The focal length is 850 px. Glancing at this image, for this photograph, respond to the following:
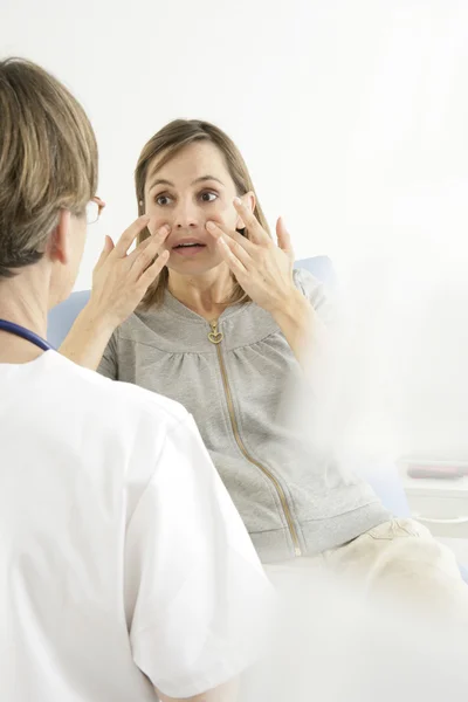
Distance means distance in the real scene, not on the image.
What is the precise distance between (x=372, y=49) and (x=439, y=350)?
0.41m

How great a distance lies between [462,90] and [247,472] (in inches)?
24.9

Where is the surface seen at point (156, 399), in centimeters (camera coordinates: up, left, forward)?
(-4, 6, 65)

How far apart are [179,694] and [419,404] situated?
0.32 metres

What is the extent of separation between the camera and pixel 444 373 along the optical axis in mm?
730

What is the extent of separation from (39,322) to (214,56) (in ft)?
6.79

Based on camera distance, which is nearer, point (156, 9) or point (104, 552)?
point (104, 552)

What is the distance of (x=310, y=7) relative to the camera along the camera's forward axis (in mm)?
2119

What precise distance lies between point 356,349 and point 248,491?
413mm

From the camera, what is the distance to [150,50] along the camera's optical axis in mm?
2625

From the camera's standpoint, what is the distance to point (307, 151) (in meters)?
2.13

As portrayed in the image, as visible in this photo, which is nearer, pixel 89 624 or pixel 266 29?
pixel 89 624

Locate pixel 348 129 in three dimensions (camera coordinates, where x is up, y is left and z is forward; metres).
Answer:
(0.28, -0.14, 1.07)

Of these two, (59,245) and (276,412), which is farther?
(276,412)

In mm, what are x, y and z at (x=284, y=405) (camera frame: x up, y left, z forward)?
(-86, -80, 1336)

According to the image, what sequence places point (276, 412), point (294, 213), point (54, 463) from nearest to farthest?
point (54, 463)
point (276, 412)
point (294, 213)

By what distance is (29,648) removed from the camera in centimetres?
62

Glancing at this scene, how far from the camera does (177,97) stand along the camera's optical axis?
8.55 feet

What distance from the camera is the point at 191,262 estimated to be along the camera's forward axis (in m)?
1.40

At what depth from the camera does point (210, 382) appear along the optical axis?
4.35ft

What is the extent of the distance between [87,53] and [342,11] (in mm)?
1668

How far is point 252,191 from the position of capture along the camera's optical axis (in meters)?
1.51

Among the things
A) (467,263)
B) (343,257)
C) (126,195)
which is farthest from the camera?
(126,195)
